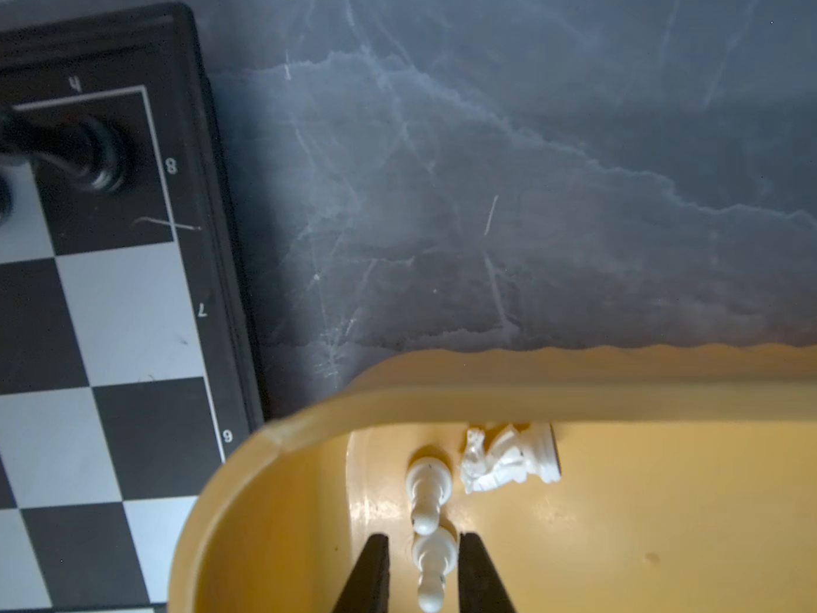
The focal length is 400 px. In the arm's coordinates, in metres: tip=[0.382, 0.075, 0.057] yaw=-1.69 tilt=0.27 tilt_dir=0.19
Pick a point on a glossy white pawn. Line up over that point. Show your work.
Glossy white pawn: at (431, 566)
Going straight down, the gripper lands at: (426, 474)
Gap right in the picture ≈ 0.002 m
Gap up in the picture ≈ -0.025 m
Picture right, in the arm's axes = (cos(yaw), sin(yaw)) = (cos(-1.69), sin(-1.69)) = (-0.119, -0.993)
Picture up, in the arm's axes = (-sin(yaw), cos(yaw)) = (0.993, -0.119)
Move = gap right × picture right + gap up × picture up = 0.002 × (-0.119, -0.993) + (-0.025) × (0.993, -0.119) = (-0.025, 0.001) m
New position = tip + move = (0.382, 0.075) + (-0.025, 0.001) = (0.357, 0.076) m
Length of the move = √((-0.025)² + 0.001²) = 0.025 m
Lined up to begin with (within 0.02 m)? 0.025 ≥ 0.02, so no
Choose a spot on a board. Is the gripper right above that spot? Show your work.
Board: at (26, 352)
Going straight down, the gripper lands at: (426, 474)
Gap right in the picture ≈ -0.117 m
Gap up in the picture ≈ 0.039 m
Picture right, in the arm's axes = (cos(yaw), sin(yaw)) = (cos(-1.69), sin(-1.69)) = (-0.119, -0.993)
Picture up, in the arm's axes = (-sin(yaw), cos(yaw)) = (0.993, -0.119)
Move = gap right × picture right + gap up × picture up = -0.117 × (-0.119, -0.993) + 0.039 × (0.993, -0.119) = (0.053, 0.112) m
New position = tip + move = (0.382, 0.075) + (0.053, 0.112) = (0.435, 0.187) m
Length of the move = √(0.053² + 0.112²) = 0.124 m
Lined up (within 0.02 m)? 0.124 ≥ 0.02, so no
